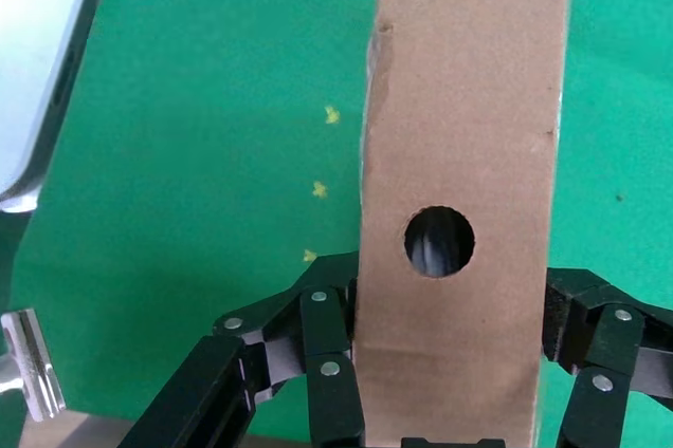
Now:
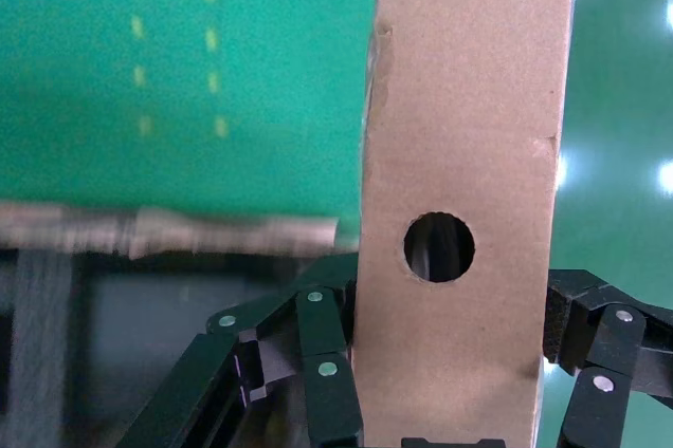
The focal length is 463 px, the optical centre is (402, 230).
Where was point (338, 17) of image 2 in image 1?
[577, 180]
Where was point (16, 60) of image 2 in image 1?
[175, 235]
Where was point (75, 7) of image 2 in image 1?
[254, 168]
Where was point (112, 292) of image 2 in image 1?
out of view
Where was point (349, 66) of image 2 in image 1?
[584, 247]
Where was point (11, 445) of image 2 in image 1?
out of view
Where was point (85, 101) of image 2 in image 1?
[242, 289]
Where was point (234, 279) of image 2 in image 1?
out of view
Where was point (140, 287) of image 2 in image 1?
out of view
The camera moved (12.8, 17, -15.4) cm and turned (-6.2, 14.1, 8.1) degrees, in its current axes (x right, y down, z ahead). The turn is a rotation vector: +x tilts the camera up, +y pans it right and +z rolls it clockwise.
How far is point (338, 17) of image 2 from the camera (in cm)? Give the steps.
Match in image 1: (577, 180)
Lens distortion: small
Without the rotation = (577, 180) rotated by (6.2, -14.1, -8.1) degrees = (446, 117)
Shift in x = 446 - 338 = 108 px
Pixels from centre = 446 - 402 = 44 px
Depth = (focal length * move right - pixels from centre * move ahead) / shift = (463 * 12.8 - 44 * (-15.4)) / 108 = (5926.4 - (-677.6)) / 108 = 6604 / 108 = 61.1 cm
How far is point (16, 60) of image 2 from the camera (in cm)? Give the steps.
Match in image 1: (175, 235)
Lens distortion: small
Without the rotation = (175, 235) rotated by (6.2, -14.1, -8.1) degrees = (10, 228)
Shift in y = 228 - 60 = 168 px
Pixels from centre = 228 - 230 = -2 px
Depth = (focal length * move down - pixels from centre * move ahead) / shift = (463 * 17 - (-2) * (-15.4)) / 168 = (7871 - 30.8) / 168 = 7840.2 / 168 = 46.7 cm
